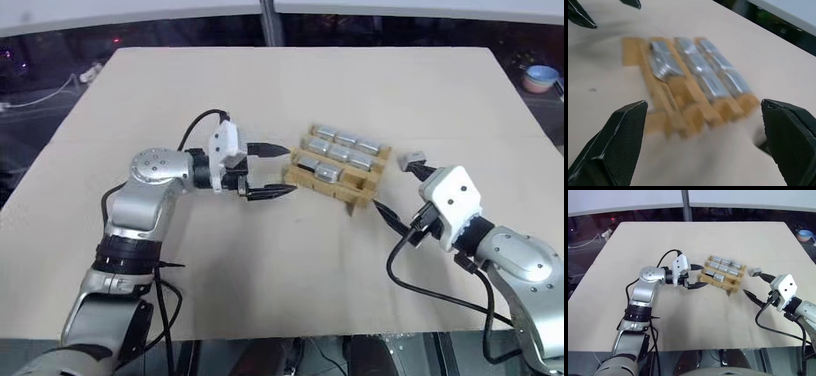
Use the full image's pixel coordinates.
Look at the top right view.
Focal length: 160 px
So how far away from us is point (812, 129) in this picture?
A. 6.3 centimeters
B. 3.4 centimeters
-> A
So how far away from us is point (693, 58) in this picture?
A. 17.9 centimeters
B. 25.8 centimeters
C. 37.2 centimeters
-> B
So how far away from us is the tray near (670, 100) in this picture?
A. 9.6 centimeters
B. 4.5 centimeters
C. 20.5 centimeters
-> C
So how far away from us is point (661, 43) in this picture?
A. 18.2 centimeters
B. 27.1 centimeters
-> B
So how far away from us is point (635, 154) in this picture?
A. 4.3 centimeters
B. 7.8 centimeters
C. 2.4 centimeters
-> B
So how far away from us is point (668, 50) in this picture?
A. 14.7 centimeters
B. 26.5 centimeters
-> B
